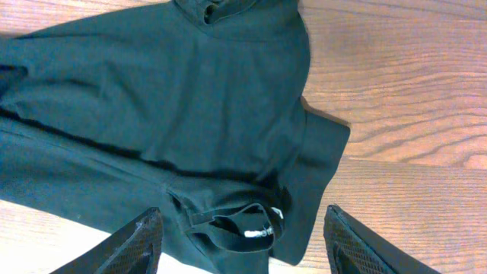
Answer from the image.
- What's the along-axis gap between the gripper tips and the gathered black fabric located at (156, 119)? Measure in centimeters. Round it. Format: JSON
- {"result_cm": 25}
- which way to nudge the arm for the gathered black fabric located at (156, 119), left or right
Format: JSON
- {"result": "left"}
